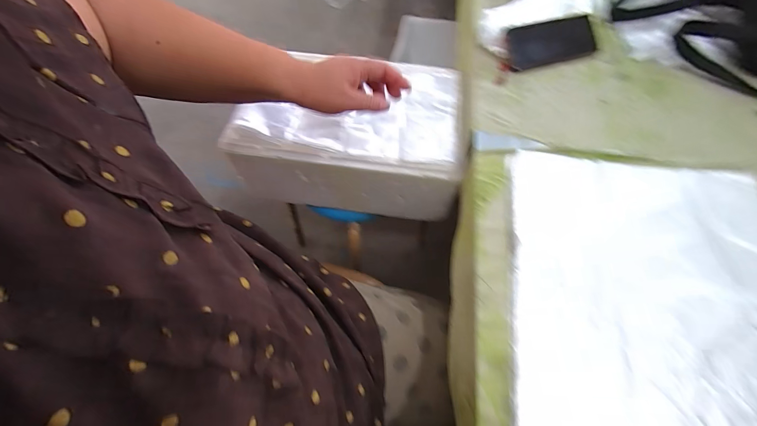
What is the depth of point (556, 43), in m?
0.55
